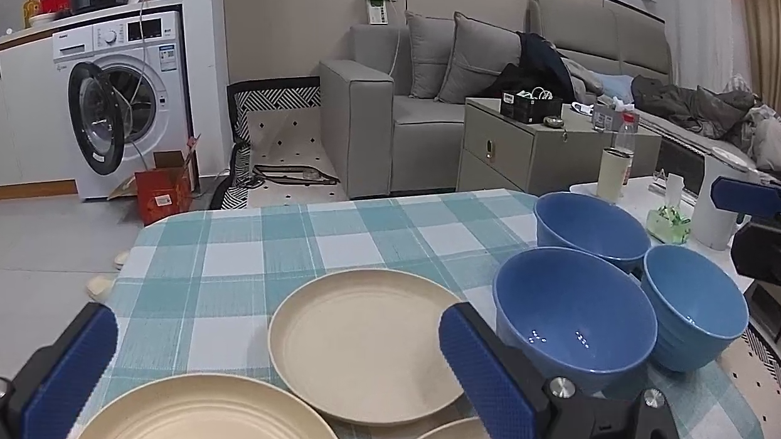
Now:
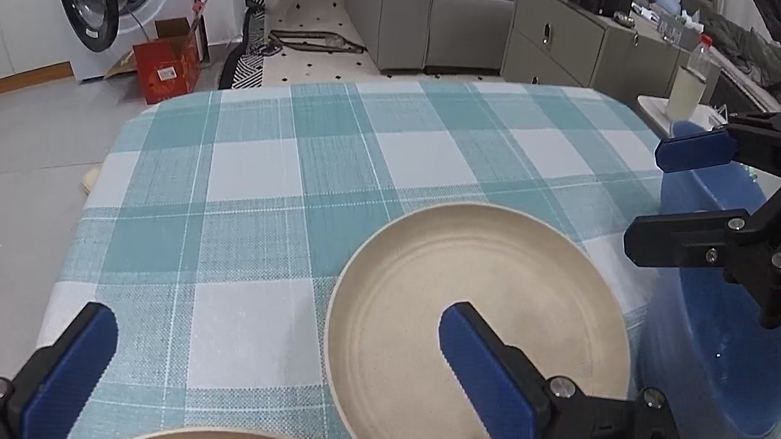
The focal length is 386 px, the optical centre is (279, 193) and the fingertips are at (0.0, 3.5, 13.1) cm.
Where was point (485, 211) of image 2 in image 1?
[381, 272]
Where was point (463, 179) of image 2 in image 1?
[374, 260]
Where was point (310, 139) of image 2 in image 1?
[271, 240]
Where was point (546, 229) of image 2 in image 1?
[428, 283]
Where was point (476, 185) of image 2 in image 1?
[382, 263]
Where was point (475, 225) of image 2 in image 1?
[372, 282]
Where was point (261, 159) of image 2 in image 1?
[236, 252]
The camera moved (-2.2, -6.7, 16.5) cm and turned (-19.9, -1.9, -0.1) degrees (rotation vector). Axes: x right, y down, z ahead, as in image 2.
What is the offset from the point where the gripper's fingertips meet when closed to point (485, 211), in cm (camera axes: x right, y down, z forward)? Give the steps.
In image 1: (381, 272)
Lens distortion: too large to triangulate
Depth by eye ≈ 24.1 cm
Right of the camera ≈ 14.4 cm
Down from the camera ≈ 1.3 cm
Offset = (right, down, depth) − fingertips = (14.4, 1.3, 24.1) − (0.0, 3.5, 13.1) = (14.4, -2.2, 11.0) cm
Is that point where the fingertips would close? no
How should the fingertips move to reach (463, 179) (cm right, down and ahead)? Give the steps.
In image 1: (374, 260)
Lens distortion: too large to triangulate
Depth by eye ≈ 29.9 cm
Right of the camera ≈ 15.6 cm
Down from the camera ≈ -1.1 cm
Offset = (right, down, depth) − fingertips = (15.6, -1.1, 29.9) − (0.0, 3.5, 13.1) = (15.6, -4.6, 16.8) cm
Is that point where the fingertips would close? no
